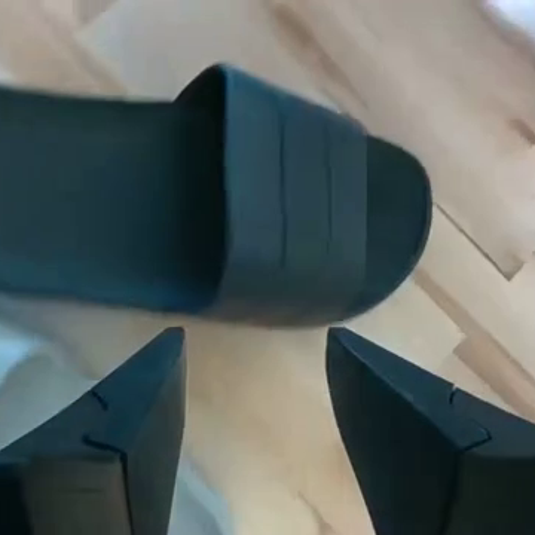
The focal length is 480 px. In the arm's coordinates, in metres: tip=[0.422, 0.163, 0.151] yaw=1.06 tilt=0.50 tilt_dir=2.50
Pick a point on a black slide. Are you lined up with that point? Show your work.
Black slide: pixel (121, 193)
Where the gripper would land: (222, 340)
Error right in the picture ≈ -0.049 m
Error up in the picture ≈ 0.064 m
Picture right, in the arm's axes = (cos(yaw), sin(yaw)) = (cos(1.06), sin(1.06)) = (0.489, 0.872)
Picture up, in the arm's axes = (-sin(yaw), cos(yaw)) = (-0.872, 0.489)
Move = error right × picture right + error up × picture up = -0.049 × (0.489, 0.872) + 0.064 × (-0.872, 0.489) = (-0.080, -0.011) m
New position = tip + move = (0.422, 0.163) + (-0.080, -0.011) = (0.342, 0.152) m
Length of the move = √((-0.080)² + (-0.011)²) = 0.081 m
Lined up (within 0.02 m)? 0.081 ≥ 0.02, so no
